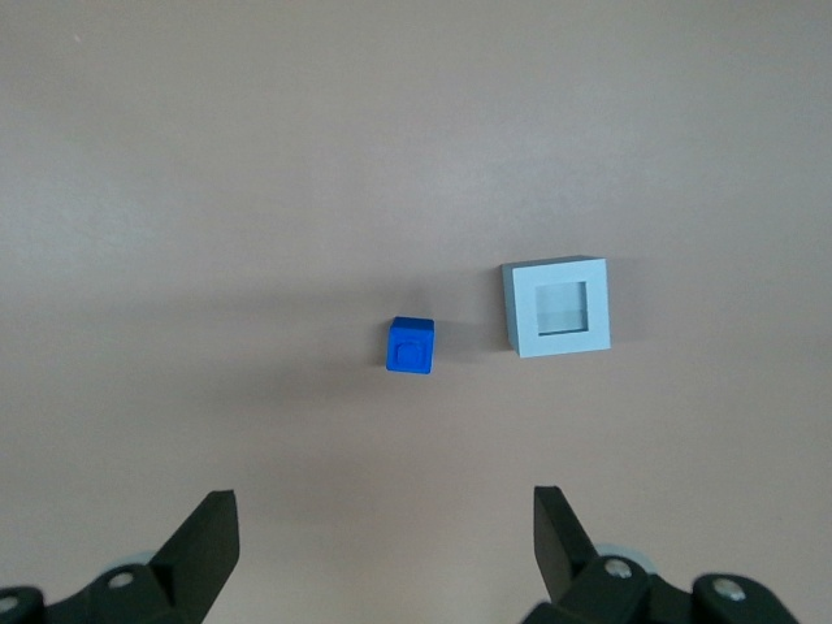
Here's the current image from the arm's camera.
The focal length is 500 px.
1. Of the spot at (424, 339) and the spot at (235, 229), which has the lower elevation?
spot at (235, 229)
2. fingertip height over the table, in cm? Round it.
42
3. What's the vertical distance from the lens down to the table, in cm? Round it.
56
